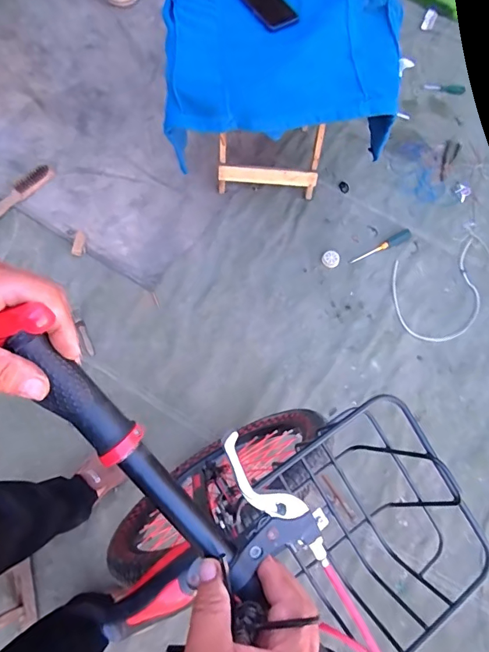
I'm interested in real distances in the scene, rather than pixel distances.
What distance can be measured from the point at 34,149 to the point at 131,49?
1.643 feet

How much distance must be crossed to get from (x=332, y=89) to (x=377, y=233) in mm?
545

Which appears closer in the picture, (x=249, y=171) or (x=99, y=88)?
(x=249, y=171)

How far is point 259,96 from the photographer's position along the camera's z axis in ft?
2.928

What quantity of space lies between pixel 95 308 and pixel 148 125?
649 mm

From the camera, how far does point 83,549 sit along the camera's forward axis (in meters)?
1.066

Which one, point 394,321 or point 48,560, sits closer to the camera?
point 48,560

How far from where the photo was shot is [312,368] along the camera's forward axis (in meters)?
1.233

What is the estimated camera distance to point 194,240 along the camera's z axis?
133.7 cm

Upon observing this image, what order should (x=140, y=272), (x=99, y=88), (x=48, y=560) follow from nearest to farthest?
(x=48, y=560)
(x=140, y=272)
(x=99, y=88)

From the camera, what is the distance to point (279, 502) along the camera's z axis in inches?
12.75

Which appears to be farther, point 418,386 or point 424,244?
point 424,244

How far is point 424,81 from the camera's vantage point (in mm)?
1464

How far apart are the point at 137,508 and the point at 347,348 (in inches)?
27.08

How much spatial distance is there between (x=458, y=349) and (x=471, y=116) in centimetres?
78.8

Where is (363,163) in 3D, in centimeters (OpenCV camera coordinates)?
(38.0, -52.0, 139.3)

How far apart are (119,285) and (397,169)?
93.9 centimetres

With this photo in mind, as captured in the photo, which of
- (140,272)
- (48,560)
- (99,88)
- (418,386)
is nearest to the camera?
(48,560)

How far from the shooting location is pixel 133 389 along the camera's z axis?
1.197m

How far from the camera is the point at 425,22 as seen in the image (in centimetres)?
150.3

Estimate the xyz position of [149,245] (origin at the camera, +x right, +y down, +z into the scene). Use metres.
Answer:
(-0.292, -0.248, 1.338)

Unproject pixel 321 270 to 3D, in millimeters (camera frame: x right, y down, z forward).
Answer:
(228, -166, 1298)

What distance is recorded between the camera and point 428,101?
146.1 cm
